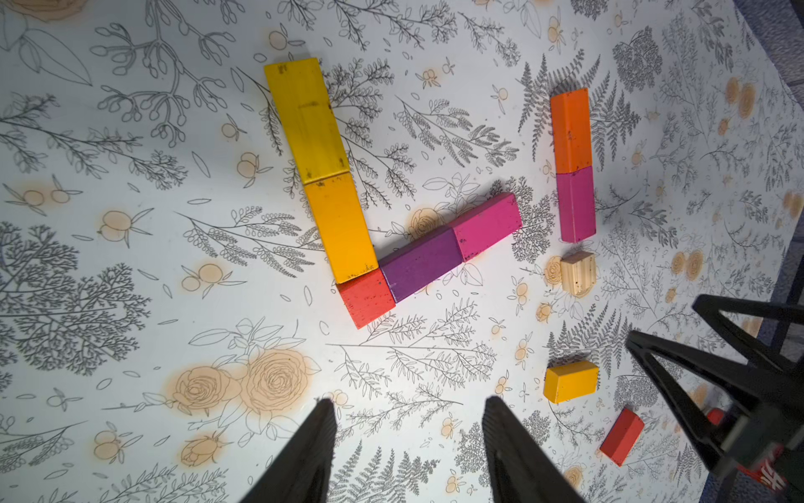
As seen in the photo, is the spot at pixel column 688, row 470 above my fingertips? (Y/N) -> N.
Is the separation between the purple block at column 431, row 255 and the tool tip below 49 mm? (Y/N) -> N
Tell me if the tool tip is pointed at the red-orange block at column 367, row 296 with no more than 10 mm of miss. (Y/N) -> N
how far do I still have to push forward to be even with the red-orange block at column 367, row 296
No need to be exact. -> About 9 cm, forward only.
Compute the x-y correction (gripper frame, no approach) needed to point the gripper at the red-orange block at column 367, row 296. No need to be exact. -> It's 3 cm to the left and 2 cm down in the gripper's frame.
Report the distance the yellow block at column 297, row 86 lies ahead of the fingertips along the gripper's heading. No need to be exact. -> 11 cm.
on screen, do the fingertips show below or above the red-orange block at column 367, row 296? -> The fingertips appear below the red-orange block at column 367, row 296 in the photo.
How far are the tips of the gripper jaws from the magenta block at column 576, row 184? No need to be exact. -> It measures 24 cm.
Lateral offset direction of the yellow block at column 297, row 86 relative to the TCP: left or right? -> Confirmed: left.
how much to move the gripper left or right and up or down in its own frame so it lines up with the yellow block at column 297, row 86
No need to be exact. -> To center the yellow block at column 297, row 86 on the tool axis, the gripper moves 6 cm to the left and 9 cm up.
